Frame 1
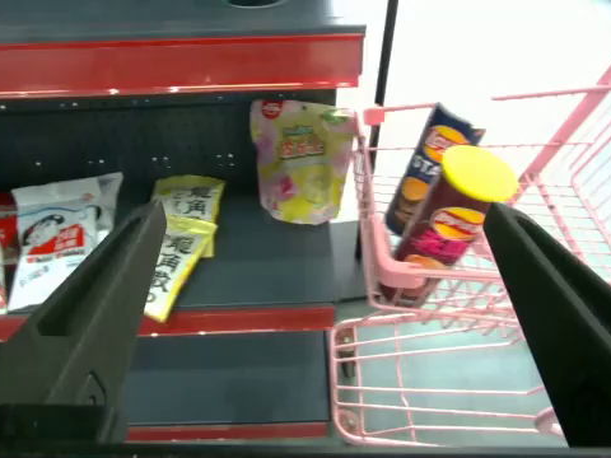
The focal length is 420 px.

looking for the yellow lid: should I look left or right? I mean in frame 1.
right
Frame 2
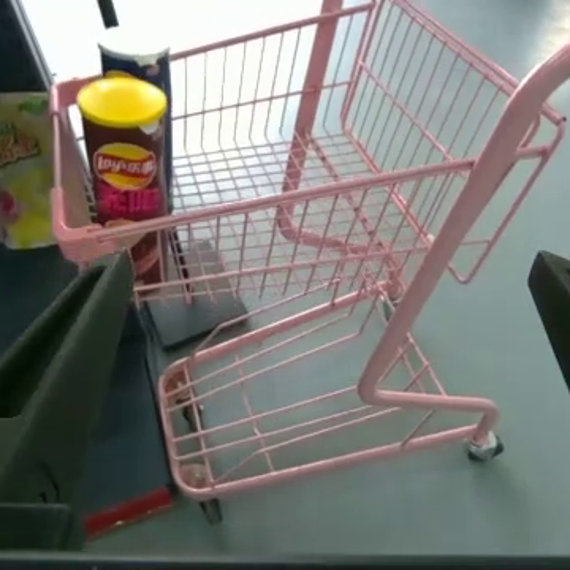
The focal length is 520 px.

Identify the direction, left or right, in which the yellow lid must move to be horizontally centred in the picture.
right
